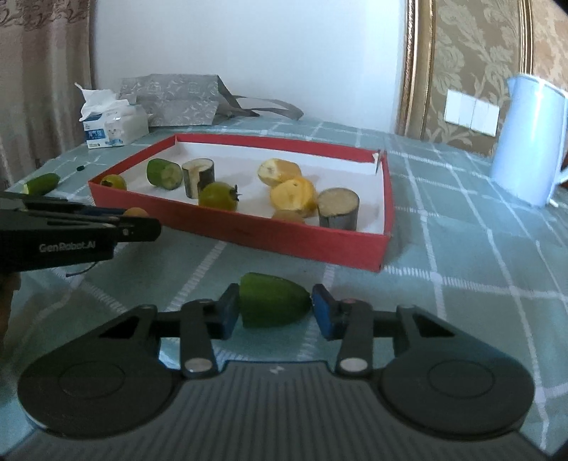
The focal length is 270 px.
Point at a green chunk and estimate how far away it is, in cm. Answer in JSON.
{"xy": [273, 305], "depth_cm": 14.2}
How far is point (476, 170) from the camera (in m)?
0.411
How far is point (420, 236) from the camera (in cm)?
23.4
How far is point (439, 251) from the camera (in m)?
0.215
